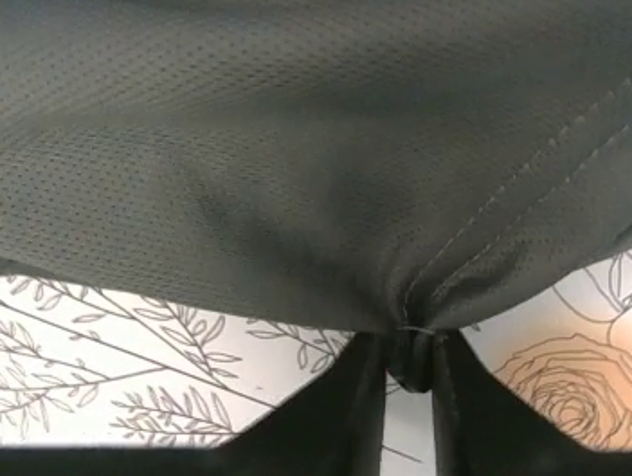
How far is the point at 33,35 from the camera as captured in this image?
11.9cm

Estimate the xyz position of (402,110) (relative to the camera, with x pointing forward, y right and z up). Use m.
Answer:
(0.124, 0.015, 0.022)

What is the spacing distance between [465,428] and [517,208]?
0.053 m

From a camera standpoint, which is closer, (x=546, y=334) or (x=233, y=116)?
(x=233, y=116)

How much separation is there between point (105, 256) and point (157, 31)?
4.1 cm

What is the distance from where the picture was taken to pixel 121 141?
12.7cm

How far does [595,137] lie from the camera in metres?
0.119

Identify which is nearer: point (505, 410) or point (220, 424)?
point (505, 410)

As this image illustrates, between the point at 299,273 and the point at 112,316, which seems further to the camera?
the point at 112,316

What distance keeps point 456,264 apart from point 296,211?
3.2cm

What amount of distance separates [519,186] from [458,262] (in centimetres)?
1.8

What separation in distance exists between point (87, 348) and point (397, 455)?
0.257 ft

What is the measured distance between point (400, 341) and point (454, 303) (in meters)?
0.014

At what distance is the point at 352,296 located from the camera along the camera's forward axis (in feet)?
0.456

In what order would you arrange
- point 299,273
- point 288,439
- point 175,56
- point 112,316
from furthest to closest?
point 112,316
point 299,273
point 175,56
point 288,439

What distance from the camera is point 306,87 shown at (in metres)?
0.119

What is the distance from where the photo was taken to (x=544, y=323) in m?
0.145

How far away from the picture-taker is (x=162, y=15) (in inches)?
4.61

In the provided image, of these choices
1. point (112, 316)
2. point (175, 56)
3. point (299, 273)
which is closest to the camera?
point (175, 56)

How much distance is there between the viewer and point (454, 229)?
0.130m

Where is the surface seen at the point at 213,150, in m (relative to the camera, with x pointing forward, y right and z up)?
(0.129, -0.018, 0.015)

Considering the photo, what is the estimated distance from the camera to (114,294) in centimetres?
17.1

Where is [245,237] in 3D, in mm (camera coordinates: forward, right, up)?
(135, -13, 0)
